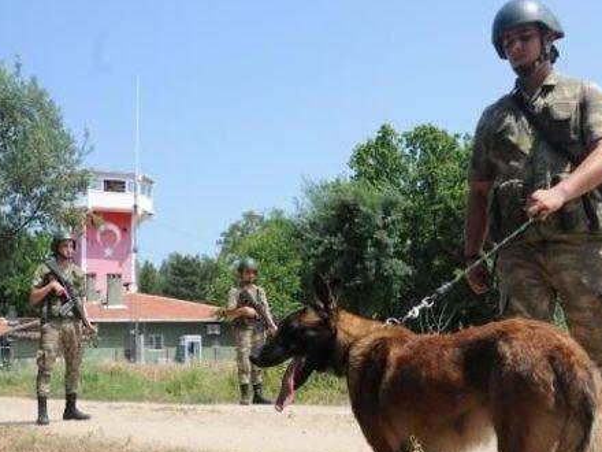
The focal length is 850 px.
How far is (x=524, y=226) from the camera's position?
182 inches

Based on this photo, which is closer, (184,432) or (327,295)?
(327,295)

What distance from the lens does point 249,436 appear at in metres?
8.97

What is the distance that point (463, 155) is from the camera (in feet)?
177

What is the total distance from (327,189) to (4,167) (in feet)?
56.0

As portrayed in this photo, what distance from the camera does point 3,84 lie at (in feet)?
102

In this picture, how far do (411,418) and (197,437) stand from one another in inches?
207

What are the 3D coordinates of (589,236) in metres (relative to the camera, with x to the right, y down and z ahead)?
(1.69, 0.06, 4.92)

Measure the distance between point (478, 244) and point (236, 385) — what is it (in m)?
12.3

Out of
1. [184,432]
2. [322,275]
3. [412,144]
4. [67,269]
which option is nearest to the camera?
[322,275]

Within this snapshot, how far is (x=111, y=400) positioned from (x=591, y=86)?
45.3ft

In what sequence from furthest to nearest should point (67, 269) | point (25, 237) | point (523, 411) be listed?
point (25, 237) → point (67, 269) → point (523, 411)

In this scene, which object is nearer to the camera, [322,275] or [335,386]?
[322,275]

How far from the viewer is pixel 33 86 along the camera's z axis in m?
31.3

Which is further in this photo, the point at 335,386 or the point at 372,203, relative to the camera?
the point at 372,203

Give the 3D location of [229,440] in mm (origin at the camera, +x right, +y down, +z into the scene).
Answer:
(-723, 2162, 8639)

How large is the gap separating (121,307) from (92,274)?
6512 mm

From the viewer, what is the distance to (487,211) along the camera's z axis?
536 centimetres

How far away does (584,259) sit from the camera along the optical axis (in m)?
4.90

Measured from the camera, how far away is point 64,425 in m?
10.7

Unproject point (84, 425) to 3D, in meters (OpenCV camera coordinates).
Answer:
(-2.66, 2.45, 10.64)

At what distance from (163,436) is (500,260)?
17.1 feet

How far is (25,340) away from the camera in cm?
5995
